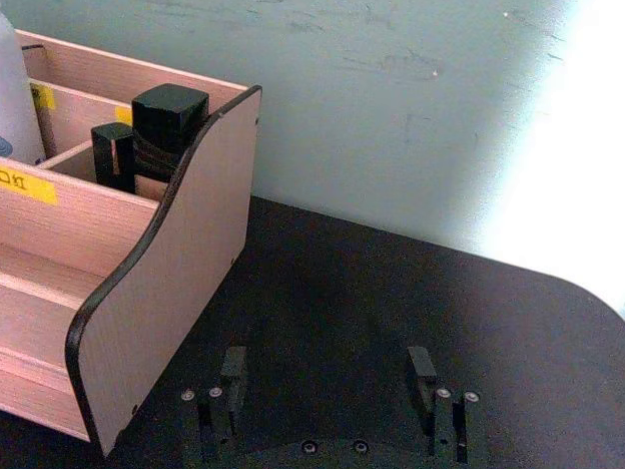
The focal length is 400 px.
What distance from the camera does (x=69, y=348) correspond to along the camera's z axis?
0.140 m

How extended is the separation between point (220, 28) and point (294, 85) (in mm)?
80

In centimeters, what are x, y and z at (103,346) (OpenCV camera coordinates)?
(-8.4, 4.5, 15.7)

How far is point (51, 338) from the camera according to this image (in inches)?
6.51

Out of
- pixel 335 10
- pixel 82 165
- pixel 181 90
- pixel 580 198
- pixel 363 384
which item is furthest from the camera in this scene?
pixel 580 198

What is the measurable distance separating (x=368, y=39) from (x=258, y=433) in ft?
0.999

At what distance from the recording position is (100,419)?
0.171 m

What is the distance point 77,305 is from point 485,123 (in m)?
0.339

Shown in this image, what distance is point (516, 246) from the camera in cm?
41.0

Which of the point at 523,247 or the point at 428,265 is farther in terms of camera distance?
the point at 523,247

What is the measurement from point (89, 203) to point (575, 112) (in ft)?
1.213

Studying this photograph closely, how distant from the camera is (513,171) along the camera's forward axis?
36.9 centimetres

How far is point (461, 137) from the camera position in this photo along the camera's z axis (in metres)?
0.360

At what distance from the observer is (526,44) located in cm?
31.1

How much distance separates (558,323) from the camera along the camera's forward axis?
1.142 ft

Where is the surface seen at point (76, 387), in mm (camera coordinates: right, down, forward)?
(-91, 59, 150)

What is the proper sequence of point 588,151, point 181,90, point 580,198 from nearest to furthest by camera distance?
point 181,90 → point 588,151 → point 580,198

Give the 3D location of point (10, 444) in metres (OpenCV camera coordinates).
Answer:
(-0.147, 0.102, 0.189)

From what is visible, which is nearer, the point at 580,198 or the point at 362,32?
the point at 362,32

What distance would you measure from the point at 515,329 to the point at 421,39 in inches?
9.96

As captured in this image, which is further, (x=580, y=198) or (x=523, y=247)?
(x=523, y=247)

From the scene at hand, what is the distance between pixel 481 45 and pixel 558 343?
0.252m

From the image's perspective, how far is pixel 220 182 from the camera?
0.241 m
